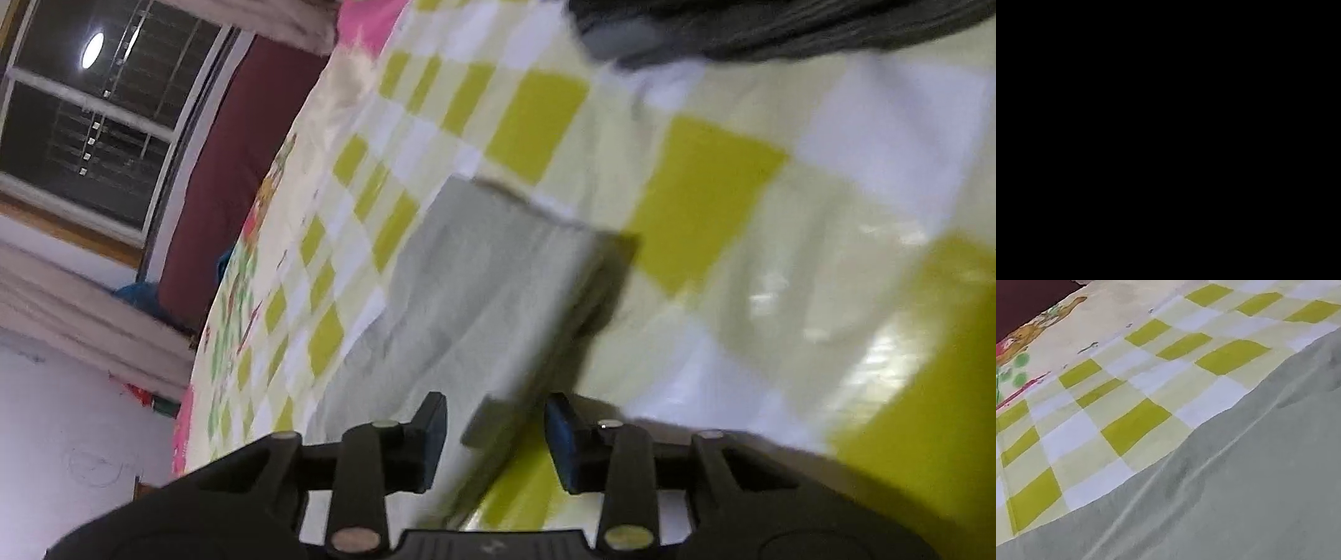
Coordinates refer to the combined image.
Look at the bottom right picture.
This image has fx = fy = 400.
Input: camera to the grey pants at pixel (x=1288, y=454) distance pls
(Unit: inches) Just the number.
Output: 8.9
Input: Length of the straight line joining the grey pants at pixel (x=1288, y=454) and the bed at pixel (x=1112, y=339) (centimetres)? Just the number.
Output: 41.1
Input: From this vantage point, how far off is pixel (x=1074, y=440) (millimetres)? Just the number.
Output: 365
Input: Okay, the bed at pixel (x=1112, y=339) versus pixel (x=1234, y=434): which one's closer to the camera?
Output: pixel (x=1234, y=434)
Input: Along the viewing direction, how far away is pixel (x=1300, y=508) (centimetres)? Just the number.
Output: 19.3
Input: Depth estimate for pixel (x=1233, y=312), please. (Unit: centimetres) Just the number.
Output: 48.5
